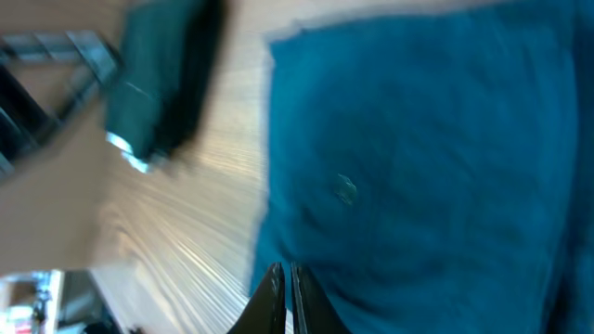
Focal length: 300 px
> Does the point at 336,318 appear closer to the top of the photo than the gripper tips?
no
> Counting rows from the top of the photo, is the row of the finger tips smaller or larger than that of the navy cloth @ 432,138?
larger
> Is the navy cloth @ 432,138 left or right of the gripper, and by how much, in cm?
8.8 centimeters right
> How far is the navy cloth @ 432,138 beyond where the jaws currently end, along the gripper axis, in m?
around 0.112 meters
